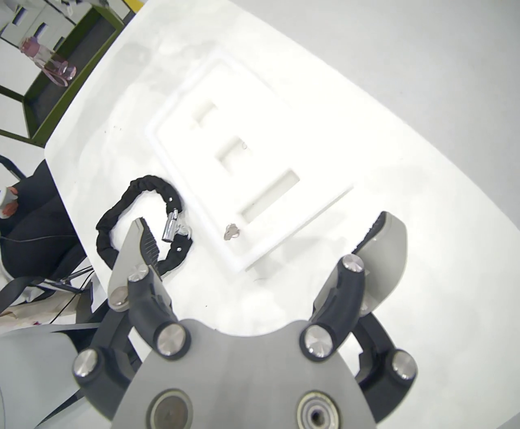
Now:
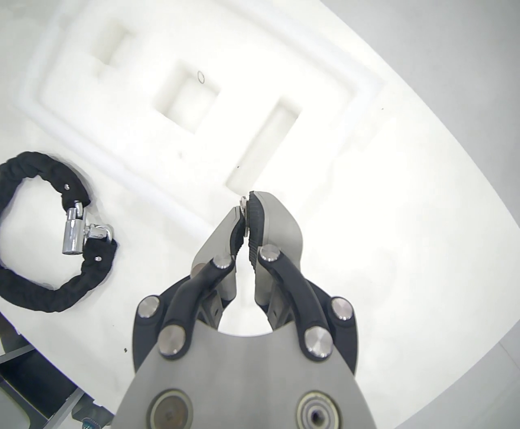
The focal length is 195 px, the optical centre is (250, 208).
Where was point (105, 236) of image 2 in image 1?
[187, 234]
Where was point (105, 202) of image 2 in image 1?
[189, 212]
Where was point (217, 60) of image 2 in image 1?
[273, 126]
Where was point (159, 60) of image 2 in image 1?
[237, 125]
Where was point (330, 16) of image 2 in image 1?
[357, 91]
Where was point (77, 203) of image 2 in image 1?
[175, 210]
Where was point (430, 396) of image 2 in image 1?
out of view
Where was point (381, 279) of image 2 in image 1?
[399, 305]
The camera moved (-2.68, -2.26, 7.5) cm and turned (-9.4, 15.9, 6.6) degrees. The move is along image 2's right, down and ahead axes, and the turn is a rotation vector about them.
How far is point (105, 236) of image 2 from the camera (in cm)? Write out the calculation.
In image 1: (187, 234)
Lens distortion: small
With the camera's turn undone = (187, 234) rotated by (9.4, -15.9, -6.6) degrees = (123, 214)
Parallax in y = 214 − 236 = -22 px
Pixels from centre = 214 − 208 = 6 px
Depth = (focal length × move down − pixels from centre × move ahead) ÷ parallax = (195 × (-2.26) − 6 × 7.5) ÷ (-22) = (-440.7 − 45) ÷ (-22) = -485.7 ÷ (-22) = 22.1 cm
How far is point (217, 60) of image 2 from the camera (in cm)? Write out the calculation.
In image 1: (273, 126)
Lens distortion: too large to triangulate
Estimated depth ≈ 17.7 cm
